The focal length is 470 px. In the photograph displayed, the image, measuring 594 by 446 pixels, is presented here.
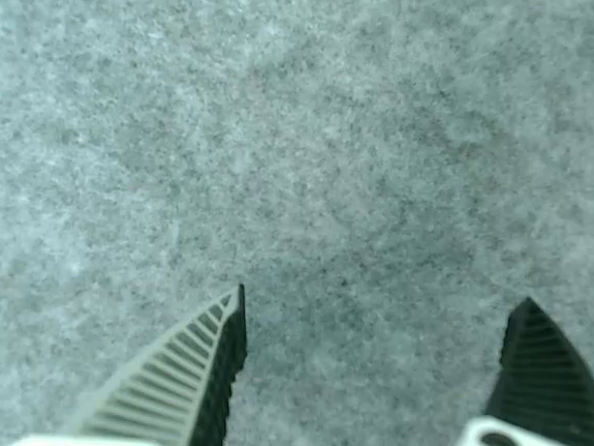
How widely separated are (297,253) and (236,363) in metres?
0.037

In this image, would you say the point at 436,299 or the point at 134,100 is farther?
the point at 436,299

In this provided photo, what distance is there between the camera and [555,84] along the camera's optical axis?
0.144 m

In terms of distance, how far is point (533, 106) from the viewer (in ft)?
0.470

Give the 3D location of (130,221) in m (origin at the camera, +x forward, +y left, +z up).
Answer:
(0.127, 0.045, 0.000)

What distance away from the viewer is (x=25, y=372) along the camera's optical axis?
0.418 ft

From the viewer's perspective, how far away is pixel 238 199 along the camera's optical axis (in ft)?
0.431

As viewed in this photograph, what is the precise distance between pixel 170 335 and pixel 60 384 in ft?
0.171

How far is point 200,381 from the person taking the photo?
8.8 centimetres

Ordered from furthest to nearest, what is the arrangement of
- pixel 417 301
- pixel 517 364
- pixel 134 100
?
pixel 417 301
pixel 134 100
pixel 517 364

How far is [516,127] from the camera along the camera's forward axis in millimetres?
143

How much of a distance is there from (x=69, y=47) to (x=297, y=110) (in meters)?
0.061

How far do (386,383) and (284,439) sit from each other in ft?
0.116

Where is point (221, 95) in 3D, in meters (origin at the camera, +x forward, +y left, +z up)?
(0.127, 0.021, 0.035)

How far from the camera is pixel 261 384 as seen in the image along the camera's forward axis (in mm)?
139

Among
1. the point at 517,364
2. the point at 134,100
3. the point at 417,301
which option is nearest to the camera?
the point at 517,364

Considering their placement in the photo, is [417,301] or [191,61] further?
[417,301]

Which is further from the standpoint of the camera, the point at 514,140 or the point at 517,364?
the point at 514,140

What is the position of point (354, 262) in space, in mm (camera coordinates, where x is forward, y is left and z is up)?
(139, -17, -12)

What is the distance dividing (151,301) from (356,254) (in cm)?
6.1

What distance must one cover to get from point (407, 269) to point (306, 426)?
0.057 metres

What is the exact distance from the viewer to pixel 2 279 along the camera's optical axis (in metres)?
0.124

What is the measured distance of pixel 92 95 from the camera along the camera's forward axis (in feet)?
0.399
